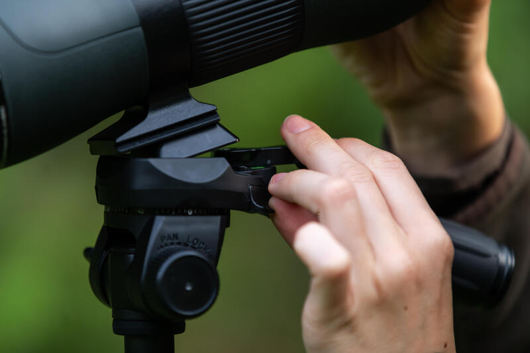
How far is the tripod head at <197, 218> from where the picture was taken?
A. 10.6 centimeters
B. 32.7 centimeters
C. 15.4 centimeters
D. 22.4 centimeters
B
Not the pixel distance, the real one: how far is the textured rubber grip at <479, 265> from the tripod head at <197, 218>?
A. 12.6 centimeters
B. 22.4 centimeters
A
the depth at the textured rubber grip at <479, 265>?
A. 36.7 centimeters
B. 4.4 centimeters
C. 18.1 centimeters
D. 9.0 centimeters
A
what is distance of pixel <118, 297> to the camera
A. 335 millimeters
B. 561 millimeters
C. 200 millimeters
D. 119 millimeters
A
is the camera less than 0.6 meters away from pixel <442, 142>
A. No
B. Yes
B
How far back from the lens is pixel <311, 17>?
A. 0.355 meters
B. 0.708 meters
A
